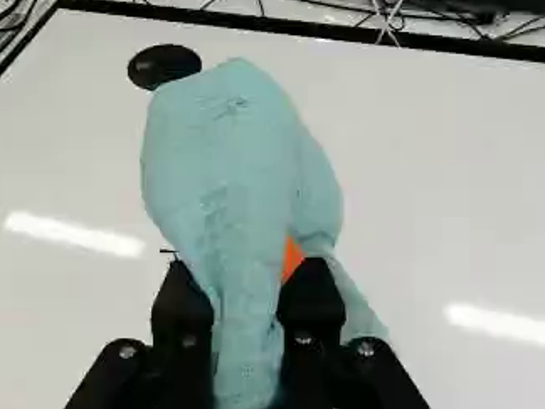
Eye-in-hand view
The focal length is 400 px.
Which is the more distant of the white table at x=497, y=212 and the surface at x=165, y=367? white table at x=497, y=212
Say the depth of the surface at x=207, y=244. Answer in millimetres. 124
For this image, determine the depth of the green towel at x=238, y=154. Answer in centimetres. 13.1
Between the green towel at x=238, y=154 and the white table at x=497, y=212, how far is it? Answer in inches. 12.4
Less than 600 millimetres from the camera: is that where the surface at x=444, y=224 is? yes
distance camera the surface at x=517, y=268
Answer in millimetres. 338
